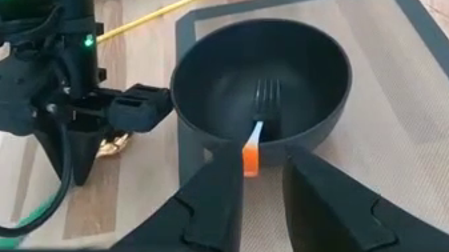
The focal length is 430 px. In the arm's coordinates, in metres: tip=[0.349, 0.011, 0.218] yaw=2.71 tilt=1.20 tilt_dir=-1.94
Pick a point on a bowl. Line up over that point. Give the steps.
Bowl: pixel (257, 50)
Where the gripper would land: below the picture
Offset right in the picture ≈ -0.006 m
Offset up in the picture ≈ 0.262 m
Picture right, in the arm's axes = (cos(yaw), sin(yaw)) = (cos(2.71), sin(2.71)) = (-0.908, 0.418)
Picture up, in the arm's axes = (-sin(yaw), cos(yaw)) = (-0.418, -0.908)
Move = offset right * picture right + offset up * picture up = -0.006 * (-0.908, 0.418) + 0.262 * (-0.418, -0.908) = (-0.104, -0.240) m
New position = tip + move = (0.349, 0.011) + (-0.104, -0.240) = (0.245, -0.229) m
Length of the move = sqrt((-0.104)^2 + (-0.240)^2) = 0.262 m
Lined up before moving (within 0.02 m)? 0.262 >= 0.02, so no
